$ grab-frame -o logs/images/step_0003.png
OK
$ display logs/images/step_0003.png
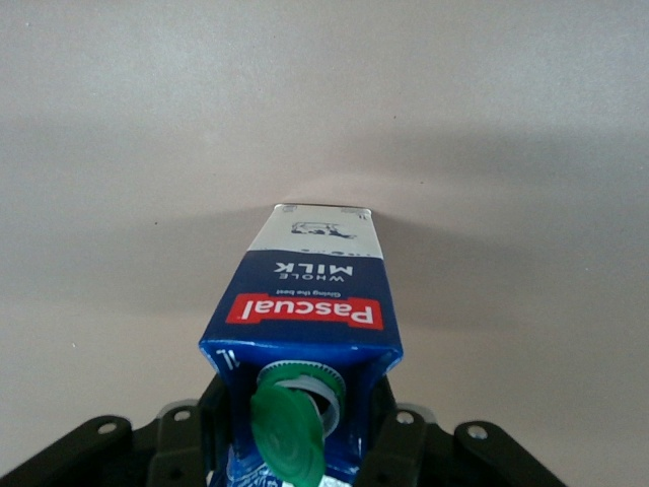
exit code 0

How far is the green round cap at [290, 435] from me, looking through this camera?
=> approximately 12.0 cm
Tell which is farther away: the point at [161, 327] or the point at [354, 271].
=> the point at [161, 327]
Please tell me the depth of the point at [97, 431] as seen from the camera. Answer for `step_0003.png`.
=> approximately 10.4 cm
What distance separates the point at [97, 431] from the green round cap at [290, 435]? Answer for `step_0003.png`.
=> approximately 5.3 cm
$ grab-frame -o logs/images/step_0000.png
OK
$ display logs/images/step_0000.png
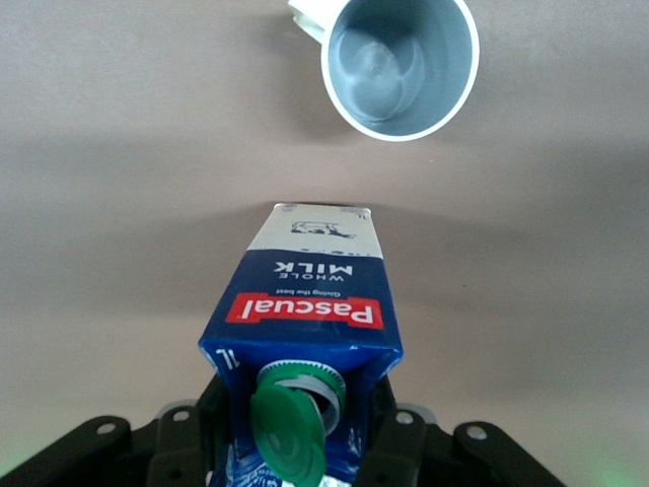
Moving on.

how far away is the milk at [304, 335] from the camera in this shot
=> approximately 13.3 cm
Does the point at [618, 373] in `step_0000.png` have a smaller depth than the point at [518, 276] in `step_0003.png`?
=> nope
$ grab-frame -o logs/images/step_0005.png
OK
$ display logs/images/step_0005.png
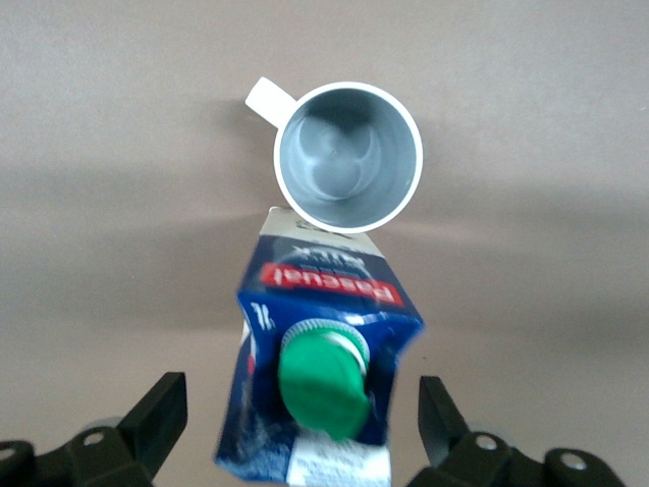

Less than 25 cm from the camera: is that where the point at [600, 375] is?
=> nope
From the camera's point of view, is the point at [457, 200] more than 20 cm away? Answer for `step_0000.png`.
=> yep
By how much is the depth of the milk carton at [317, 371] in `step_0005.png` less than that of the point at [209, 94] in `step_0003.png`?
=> 16.0 cm
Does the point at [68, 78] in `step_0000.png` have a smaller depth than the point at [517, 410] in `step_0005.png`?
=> yep
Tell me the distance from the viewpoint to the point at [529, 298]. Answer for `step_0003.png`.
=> approximately 33.1 cm
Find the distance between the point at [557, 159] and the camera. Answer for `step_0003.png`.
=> approximately 29.3 cm
